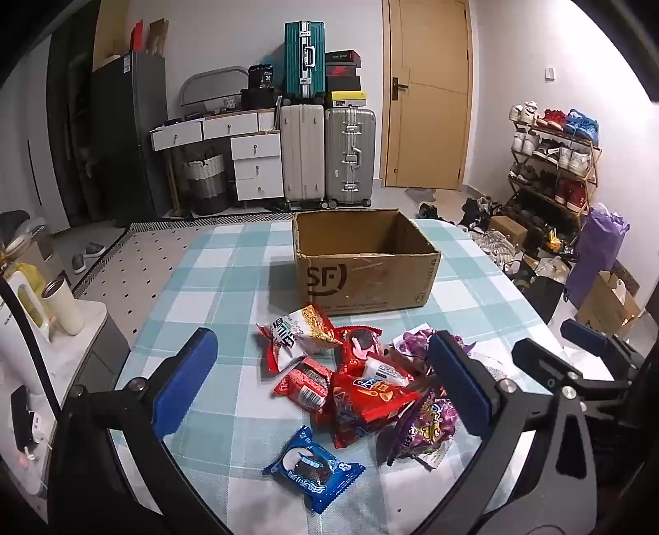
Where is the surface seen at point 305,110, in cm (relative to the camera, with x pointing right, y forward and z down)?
(-11.2, 148.2, -97.9)

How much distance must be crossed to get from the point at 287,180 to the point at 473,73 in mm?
2194

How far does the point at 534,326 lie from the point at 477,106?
8.482 ft

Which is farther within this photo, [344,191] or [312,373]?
[344,191]

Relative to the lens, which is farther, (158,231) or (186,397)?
(158,231)

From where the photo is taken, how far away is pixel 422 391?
0.205m

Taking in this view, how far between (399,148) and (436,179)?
54.0cm

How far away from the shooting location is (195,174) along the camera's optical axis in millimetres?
1634

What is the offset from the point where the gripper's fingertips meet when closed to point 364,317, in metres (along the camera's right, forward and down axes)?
(0.063, 0.246, 0.056)

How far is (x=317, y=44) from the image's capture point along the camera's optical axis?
1.262 m

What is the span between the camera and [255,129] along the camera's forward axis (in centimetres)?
154.4

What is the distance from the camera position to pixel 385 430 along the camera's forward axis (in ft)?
0.743

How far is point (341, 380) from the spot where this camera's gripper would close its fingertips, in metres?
0.141

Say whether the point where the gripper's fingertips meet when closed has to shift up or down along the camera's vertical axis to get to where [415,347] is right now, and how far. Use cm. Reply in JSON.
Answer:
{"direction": "down", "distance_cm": 6.2}

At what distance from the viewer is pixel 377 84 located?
180.0cm

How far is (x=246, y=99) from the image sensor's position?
1.456m

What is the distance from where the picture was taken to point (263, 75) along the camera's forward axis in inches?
53.51

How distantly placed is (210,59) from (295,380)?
7.815 ft

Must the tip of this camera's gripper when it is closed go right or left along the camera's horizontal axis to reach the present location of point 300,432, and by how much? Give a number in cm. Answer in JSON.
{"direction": "left", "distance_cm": 2.2}

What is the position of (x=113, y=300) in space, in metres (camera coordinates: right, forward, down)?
(-1.121, 1.006, 0.229)

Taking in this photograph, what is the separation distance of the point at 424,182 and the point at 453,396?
2607 mm

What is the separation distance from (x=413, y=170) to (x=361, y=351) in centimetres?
236.2

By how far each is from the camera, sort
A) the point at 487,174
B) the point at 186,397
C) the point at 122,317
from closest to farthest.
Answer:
the point at 186,397, the point at 122,317, the point at 487,174

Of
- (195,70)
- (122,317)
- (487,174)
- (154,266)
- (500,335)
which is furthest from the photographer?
(487,174)

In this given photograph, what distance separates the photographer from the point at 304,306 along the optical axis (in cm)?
36.0

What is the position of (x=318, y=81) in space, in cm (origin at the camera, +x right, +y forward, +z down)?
(-3.1, 142.8, -120.1)

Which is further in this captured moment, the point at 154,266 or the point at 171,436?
the point at 154,266
